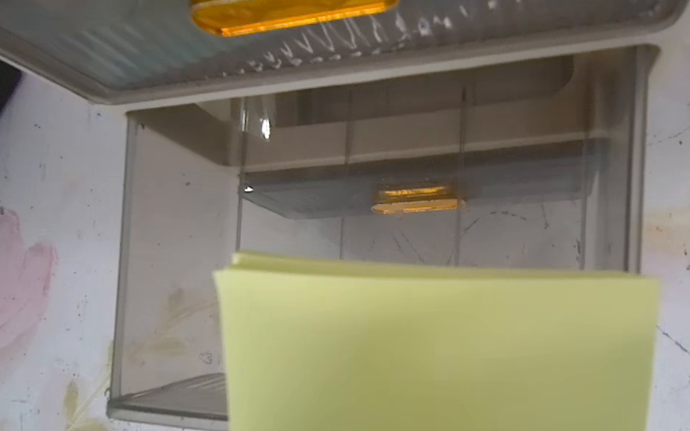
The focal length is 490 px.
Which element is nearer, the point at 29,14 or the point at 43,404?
the point at 29,14

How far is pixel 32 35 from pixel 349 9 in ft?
0.298

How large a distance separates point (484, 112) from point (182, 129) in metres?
0.130

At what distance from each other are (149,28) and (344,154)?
10.9cm

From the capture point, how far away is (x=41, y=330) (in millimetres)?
395

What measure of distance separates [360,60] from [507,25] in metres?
0.045

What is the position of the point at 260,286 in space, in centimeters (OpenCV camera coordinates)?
(-1.4, 1.1, 8.6)

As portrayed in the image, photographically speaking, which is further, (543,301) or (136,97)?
(136,97)

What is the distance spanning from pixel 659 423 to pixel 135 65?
0.290 meters

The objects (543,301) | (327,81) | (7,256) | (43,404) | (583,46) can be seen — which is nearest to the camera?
(543,301)

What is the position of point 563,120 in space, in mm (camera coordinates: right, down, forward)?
(96, -39, 207)

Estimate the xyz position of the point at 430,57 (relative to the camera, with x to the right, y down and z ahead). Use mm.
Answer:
(27, -44, 151)

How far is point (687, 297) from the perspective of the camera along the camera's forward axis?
0.248 meters

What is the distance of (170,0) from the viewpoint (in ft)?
0.443

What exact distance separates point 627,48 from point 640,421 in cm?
12.1

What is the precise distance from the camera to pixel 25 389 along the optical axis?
0.390 m

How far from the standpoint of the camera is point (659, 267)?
0.843 feet

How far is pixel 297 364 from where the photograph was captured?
0.084 metres

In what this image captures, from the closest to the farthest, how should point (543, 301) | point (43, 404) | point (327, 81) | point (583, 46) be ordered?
point (543, 301) < point (583, 46) < point (327, 81) < point (43, 404)

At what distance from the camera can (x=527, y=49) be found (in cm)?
14.2

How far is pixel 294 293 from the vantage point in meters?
0.084

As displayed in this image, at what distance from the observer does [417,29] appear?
0.463 feet
